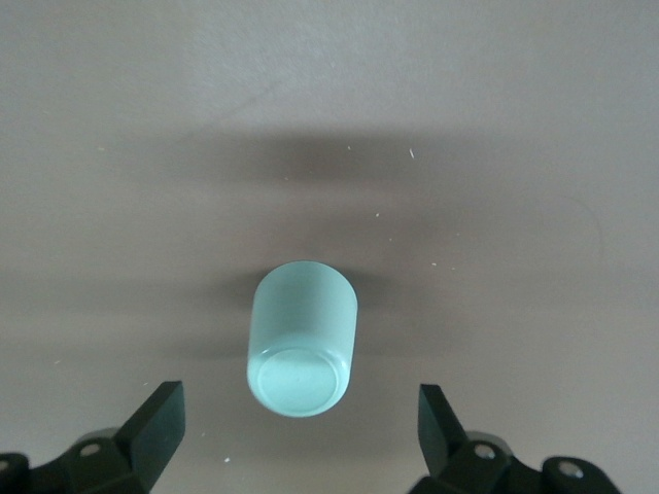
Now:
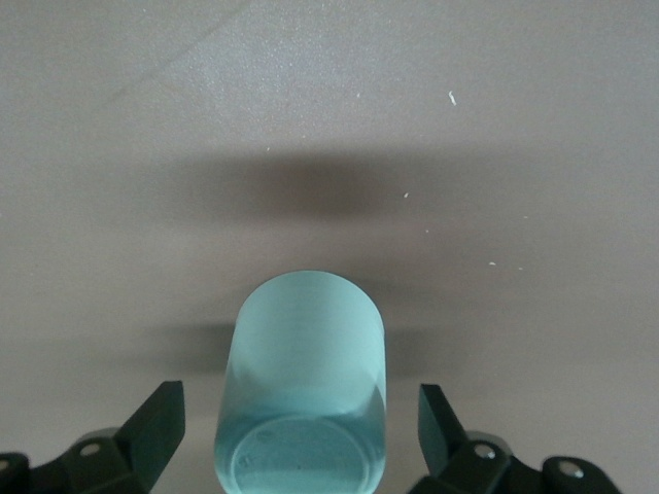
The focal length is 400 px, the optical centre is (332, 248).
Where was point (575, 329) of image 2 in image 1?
[489, 312]
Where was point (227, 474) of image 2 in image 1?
[255, 381]
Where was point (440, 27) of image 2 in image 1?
[406, 109]
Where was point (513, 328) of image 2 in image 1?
[447, 308]
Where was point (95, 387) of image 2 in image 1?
[155, 332]
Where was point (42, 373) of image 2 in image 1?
[119, 320]
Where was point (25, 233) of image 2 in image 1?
[118, 224]
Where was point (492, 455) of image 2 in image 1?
on the gripper
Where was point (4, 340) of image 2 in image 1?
[95, 295]
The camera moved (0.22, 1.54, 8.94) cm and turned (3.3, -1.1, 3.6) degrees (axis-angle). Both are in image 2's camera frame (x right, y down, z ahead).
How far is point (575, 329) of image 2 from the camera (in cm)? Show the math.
Same point in image 1: (489, 312)
Lens distortion: small
Without the rotation = (489, 312) rotated by (-3.3, 1.1, -3.6) degrees = (504, 326)
Disparity in x = 504 − 575 = -71 px
Pixels from centre = 504 − 332 = 172 px
Depth = (focal length × move right − pixels from centre × move ahead) / disparity = (400 × 0.22 − 172 × 8.94) / (-71) = (88 − 1537.68) / (-71) = -1449.68 / (-71) = 20.4 cm
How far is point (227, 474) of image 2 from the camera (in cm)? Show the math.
Same point in image 1: (255, 381)
Lens distortion: small
Without the rotation = (255, 381) rotated by (-3.3, 1.1, -3.6) degrees = (271, 411)
Disparity in y = 411 − 474 = -63 px
Pixels from centre = 411 − 248 = 163 px
Depth = (focal length × move down − pixels from centre × move ahead) / disparity = (400 × 1.54 − 163 × 8.94) / (-63) = (616 − 1457.22) / (-63) = -841.22 / (-63) = 13.4 cm
